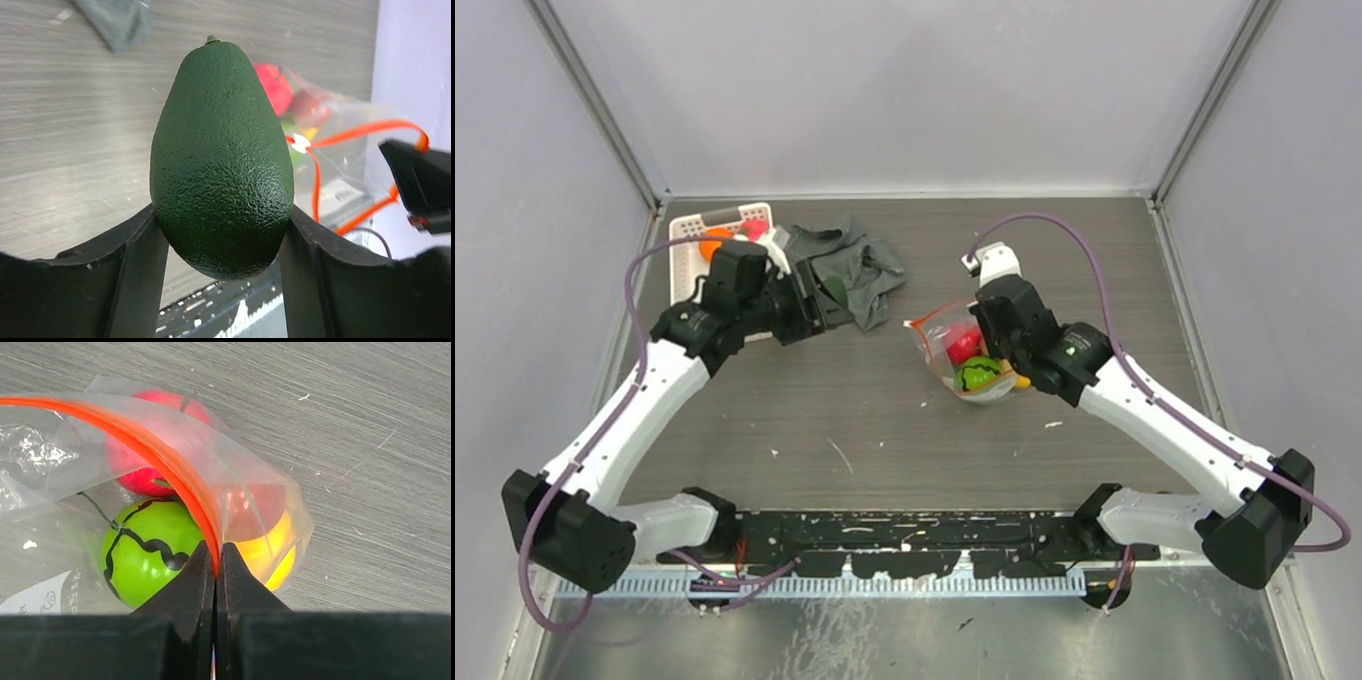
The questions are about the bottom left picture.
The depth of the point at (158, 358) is 13.5 inches.
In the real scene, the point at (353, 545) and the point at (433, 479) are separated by 4.3 inches, point to point.
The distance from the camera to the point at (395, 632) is 1.3 inches.
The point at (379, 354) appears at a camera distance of 15.2 inches.
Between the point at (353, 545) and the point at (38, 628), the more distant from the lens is the point at (353, 545).
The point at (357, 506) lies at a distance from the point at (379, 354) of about 6.0 inches.
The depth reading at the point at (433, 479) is 15.5 inches.
